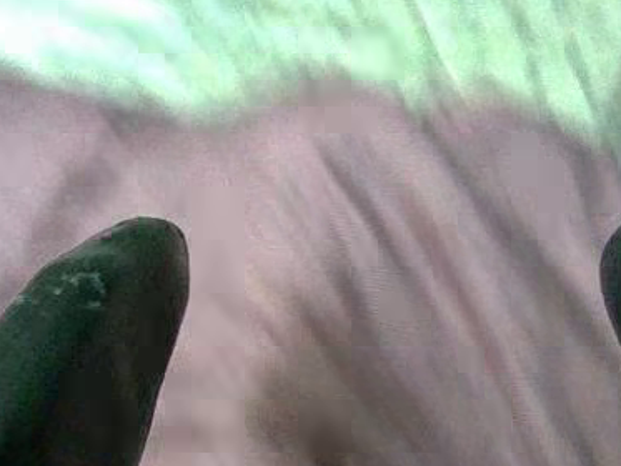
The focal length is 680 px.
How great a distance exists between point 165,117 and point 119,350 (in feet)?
0.71

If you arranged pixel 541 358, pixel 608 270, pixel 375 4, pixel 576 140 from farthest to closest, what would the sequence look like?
pixel 375 4 > pixel 576 140 > pixel 541 358 > pixel 608 270

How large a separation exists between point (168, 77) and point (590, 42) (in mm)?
176

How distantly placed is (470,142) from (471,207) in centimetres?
2.5

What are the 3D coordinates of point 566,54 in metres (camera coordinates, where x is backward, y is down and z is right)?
(-0.232, -0.063, 0.090)

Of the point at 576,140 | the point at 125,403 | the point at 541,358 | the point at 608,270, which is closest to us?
the point at 125,403

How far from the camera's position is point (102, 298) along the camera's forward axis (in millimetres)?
75

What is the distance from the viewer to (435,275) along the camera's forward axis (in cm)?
17.9

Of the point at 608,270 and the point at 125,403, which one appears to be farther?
the point at 608,270

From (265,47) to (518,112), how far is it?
0.12 m

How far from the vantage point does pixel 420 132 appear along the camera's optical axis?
204 mm

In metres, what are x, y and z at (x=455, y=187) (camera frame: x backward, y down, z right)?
(-0.192, -0.013, 0.042)

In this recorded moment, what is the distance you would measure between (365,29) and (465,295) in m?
0.14

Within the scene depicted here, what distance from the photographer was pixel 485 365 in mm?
169

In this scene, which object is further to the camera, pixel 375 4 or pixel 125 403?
pixel 375 4

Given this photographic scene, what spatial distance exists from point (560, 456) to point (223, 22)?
237mm

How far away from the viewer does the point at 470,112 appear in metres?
0.21

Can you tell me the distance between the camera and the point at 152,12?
338mm

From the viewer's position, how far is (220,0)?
1.061ft

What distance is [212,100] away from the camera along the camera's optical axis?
28.4 cm

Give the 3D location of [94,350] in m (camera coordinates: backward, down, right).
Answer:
(-0.070, 0.012, -0.022)

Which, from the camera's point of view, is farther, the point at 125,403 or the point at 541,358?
the point at 541,358

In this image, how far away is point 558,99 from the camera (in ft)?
0.73
